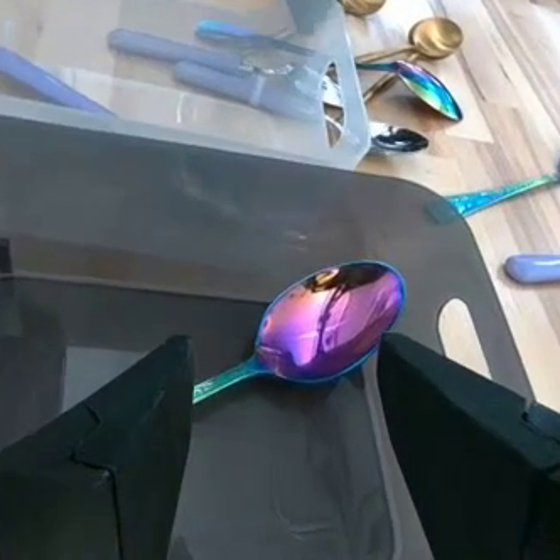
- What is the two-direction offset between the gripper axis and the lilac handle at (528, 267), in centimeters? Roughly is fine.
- Right 15 cm, then down 6 cm
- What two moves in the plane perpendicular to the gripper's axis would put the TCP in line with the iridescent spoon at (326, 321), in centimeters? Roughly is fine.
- Right 2 cm, then down 4 cm
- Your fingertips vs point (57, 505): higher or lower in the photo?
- Higher
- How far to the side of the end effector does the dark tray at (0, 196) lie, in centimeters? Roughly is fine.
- Left 10 cm
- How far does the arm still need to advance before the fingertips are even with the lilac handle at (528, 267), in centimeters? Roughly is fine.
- 20 cm
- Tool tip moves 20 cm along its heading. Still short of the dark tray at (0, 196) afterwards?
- No
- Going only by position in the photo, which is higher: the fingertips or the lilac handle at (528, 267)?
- The lilac handle at (528, 267)
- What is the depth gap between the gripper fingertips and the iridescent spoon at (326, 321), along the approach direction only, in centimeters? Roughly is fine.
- 9 cm
